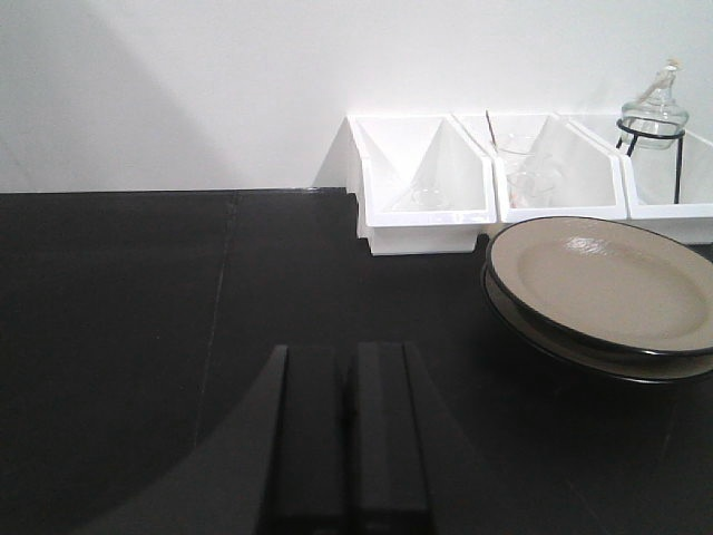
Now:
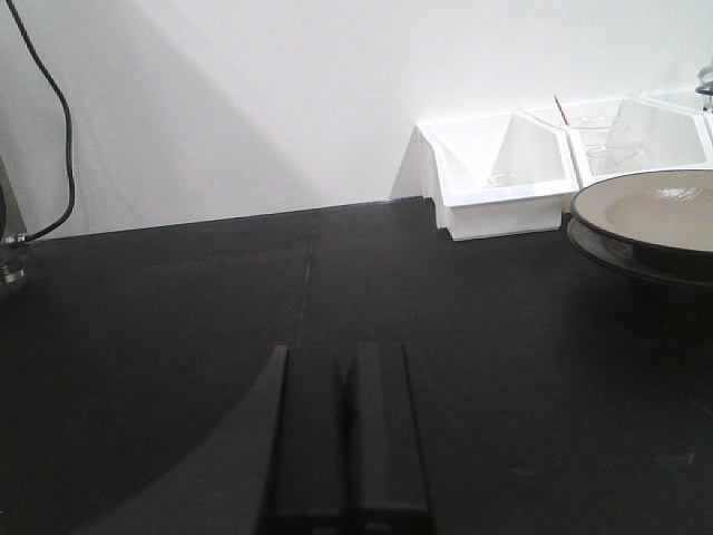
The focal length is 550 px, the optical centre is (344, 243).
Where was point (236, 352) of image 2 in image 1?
[137, 387]
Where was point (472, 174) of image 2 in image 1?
[398, 172]
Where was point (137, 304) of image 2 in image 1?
[28, 307]
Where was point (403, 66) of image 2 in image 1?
[339, 53]
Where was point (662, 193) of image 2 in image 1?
[571, 242]
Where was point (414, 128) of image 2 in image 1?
[344, 120]
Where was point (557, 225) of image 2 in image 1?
[472, 249]
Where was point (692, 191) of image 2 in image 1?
[598, 243]
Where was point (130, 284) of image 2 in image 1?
[21, 276]
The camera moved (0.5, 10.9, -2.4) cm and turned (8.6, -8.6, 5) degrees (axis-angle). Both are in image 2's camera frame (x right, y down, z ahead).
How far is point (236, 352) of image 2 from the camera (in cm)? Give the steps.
Match in image 1: (137, 387)
Lens distortion: small
Corrected for the turn = (137, 387) rotated by (-8.6, 8.6, -5) degrees = (235, 486)
Disparity in y = 486 - 352 = 134 px
Pixels from centre = 486 - 243 = 243 px
Depth = (focal length * move down - pixels from centre * move ahead) / disparity = (550 * 10.9 - 243 * (-2.4)) / 134 = (5995 - (-583.2)) / 134 = 6578.2 / 134 = 49.1 cm
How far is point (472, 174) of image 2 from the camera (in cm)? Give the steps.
Match in image 1: (398, 172)
Lens distortion: small
Corrected for the turn = (398, 172) rotated by (-8.6, 8.6, -5) degrees = (479, 246)
Disparity in y = 246 - 174 = 72 px
Pixels from centre = 246 - 243 = 3 px
Depth = (focal length * move down - pixels from centre * move ahead) / disparity = (550 * 10.9 - 3 * (-2.4)) / 72 = (5995 - (-7.2)) / 72 = 6002.2 / 72 = 83.4 cm
